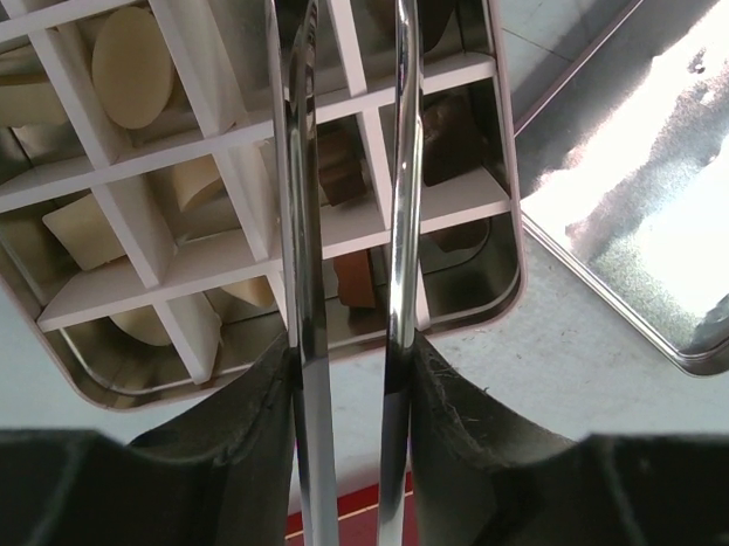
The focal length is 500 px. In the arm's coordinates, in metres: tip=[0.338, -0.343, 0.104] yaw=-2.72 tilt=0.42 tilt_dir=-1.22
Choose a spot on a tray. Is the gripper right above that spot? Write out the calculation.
Tray: pixel (8, 174)
Going straight down, the gripper lands at: (349, 254)
Gap right in the picture ≈ -0.128 m
Gap up in the picture ≈ 0.035 m
Picture right, in the arm's axes = (cos(yaw), sin(yaw)) = (cos(-2.72), sin(-2.72)) = (-0.912, -0.409)
Picture up, in the arm's axes = (-sin(yaw), cos(yaw)) = (0.409, -0.912)
Move = gap right × picture right + gap up × picture up = -0.128 × (-0.912, -0.409) + 0.035 × (0.409, -0.912) = (0.131, 0.020) m
Goal = tip + move = (0.338, -0.343) + (0.131, 0.020) = (0.469, -0.323) m
Length of the move = √(0.131² + 0.020²) = 0.133 m
Lined up (within 0.02 m)? 0.133 ≥ 0.02, so no
